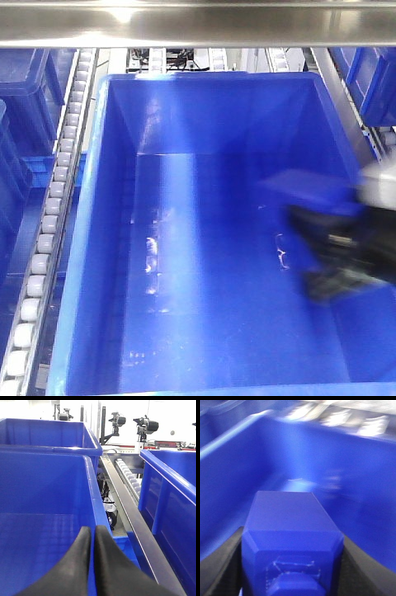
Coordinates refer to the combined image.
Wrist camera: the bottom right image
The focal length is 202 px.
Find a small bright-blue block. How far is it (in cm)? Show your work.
Pixel: (290, 523)
Endpoints: (241, 543), (343, 543)
Apparent size = 343 − 241 = 102 px
Physical size ≈ 4.7 cm
Distance = focal length × physical size / apparent size = 202 × 4.7 / 102 = 9.3 cm
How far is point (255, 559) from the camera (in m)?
0.086
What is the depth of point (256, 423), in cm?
41.5
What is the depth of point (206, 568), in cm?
7.6
